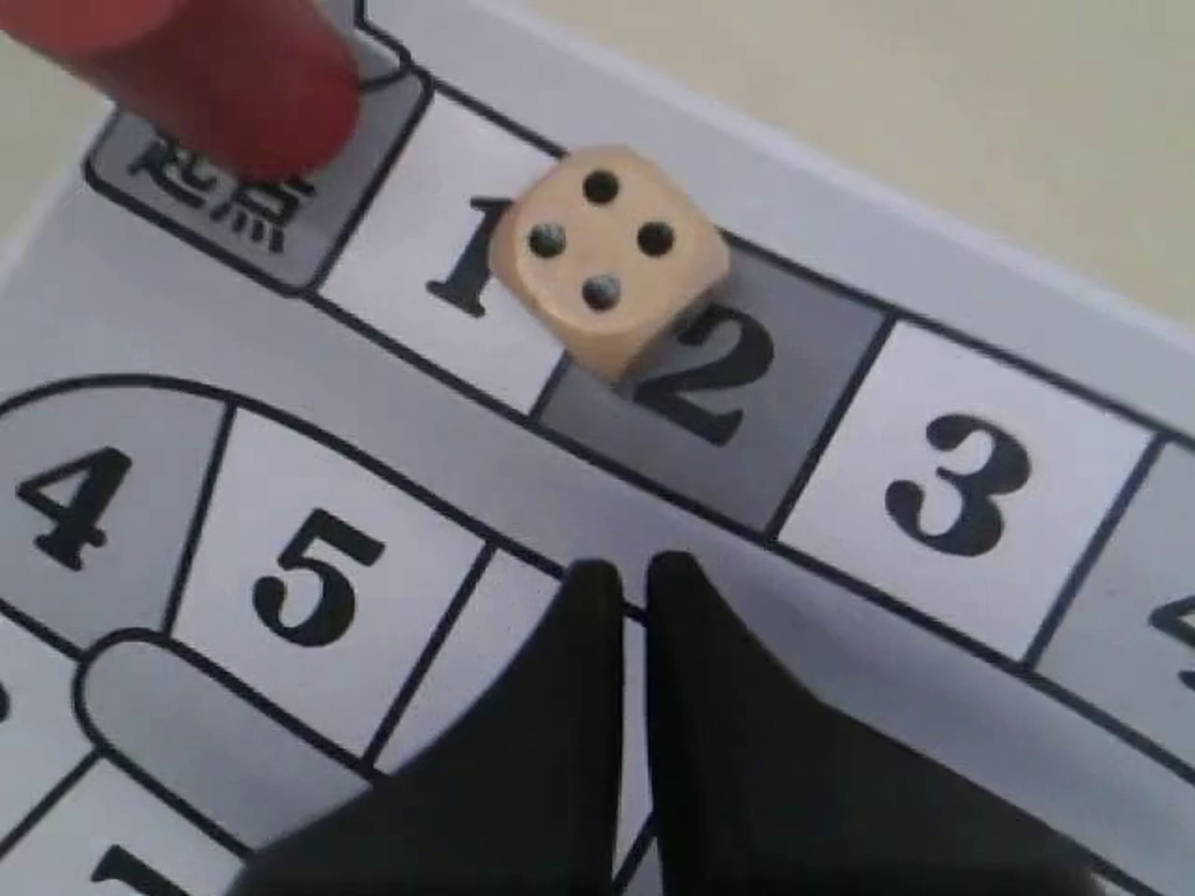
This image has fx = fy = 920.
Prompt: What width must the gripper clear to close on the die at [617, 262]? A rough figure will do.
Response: 3 cm.

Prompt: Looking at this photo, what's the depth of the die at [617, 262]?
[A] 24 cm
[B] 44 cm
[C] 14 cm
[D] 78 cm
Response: [C] 14 cm

